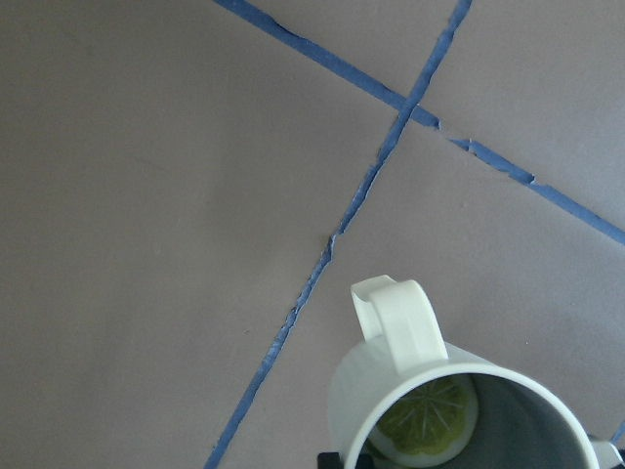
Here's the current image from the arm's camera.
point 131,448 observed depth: 35.9 centimetres
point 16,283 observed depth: 30.2 centimetres
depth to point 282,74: 29.7 centimetres
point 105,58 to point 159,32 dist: 3.6 centimetres
